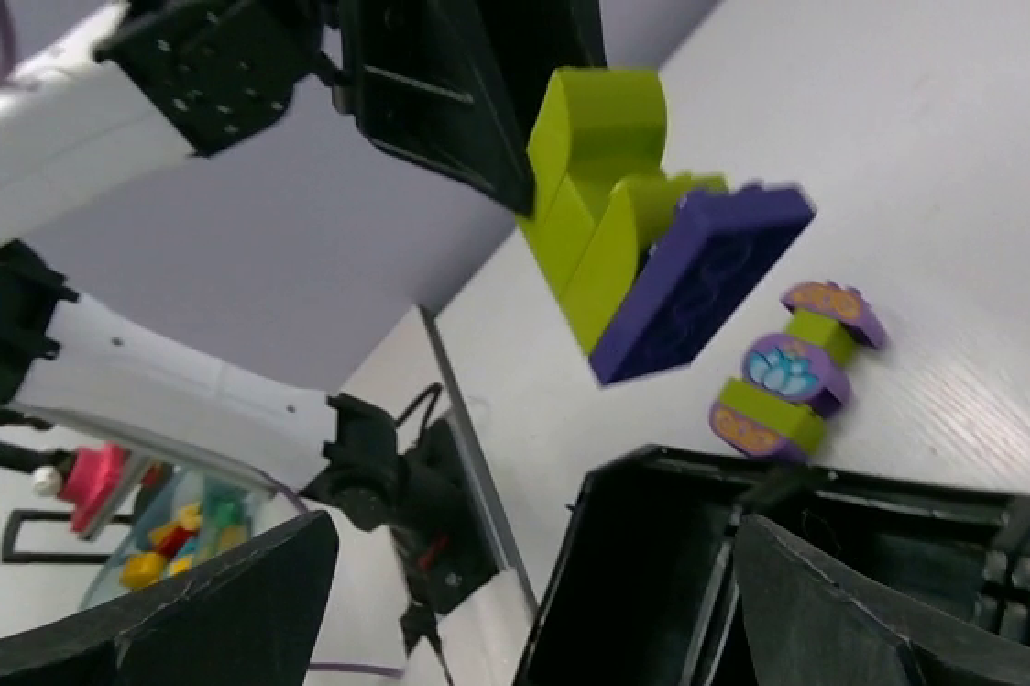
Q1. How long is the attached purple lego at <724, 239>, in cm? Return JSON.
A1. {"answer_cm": 6.2}

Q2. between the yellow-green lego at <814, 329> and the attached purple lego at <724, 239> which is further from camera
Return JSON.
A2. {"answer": "yellow-green lego"}

